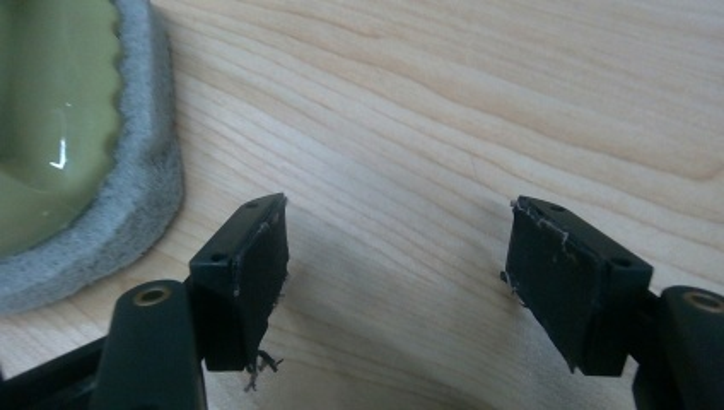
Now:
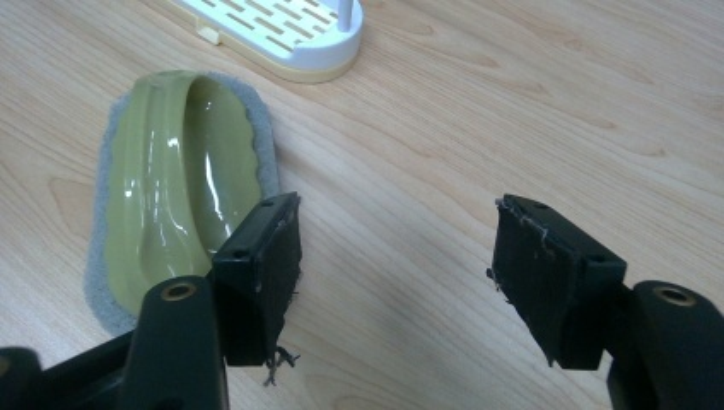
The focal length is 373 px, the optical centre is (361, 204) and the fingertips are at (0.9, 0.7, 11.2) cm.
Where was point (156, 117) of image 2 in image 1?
out of view
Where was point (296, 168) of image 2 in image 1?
[200, 72]
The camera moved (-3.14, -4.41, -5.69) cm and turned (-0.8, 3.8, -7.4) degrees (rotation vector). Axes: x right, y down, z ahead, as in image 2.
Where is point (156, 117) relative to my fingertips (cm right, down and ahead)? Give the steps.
In image 1: out of view, so can't triangulate
Depth by eye ≈ 13.7 cm
Right of the camera = (x - centre x) * depth / focal length = (156 - 361) * 13.7 / 373 = -7.5 cm
Down from the camera = (y - centre y) * depth / focal length = (117 - 204) * 13.7 / 373 = -3.2 cm
From the fingertips = (right, down, depth) - fingertips = (-7.5, -3.2, 13.7) - (0.9, 0.7, 11.2) = (-8.4, -3.9, 2.5) cm
Between the fingers? no
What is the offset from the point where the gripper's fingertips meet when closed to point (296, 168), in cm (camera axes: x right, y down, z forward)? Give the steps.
In image 1: (200, 72)
Lens distortion: small
Corrected for the turn = (200, 72) rotated by (0.8, -3.8, 7.4) degrees = (188, 40)
Parallax in y = 40 - 168 = -128 px
Pixels from centre = 40 - 204 = -164 px
Depth = (focal length * move down - pixels from centre * move ahead) / parallax = (373 * (-4.41) - (-164) * (-5.69)) / (-128) = (-1644.93 - 933.16) / (-128) = -2578.09 / (-128) = 20.1 cm
Right of the camera = (x - centre x) * depth / focal length = (296 - 361) * 20.1 / 373 = -3.5 cm
Down from the camera = (y - centre y) * depth / focal length = (168 - 204) * 20.1 / 373 = -1.9 cm
From the fingertips = (right, down, depth) - fingertips = (-3.5, -1.9, 20.1) - (0.9, 0.7, 11.2) = (-4.4, -2.6, 8.9) cm
Between the fingers? no
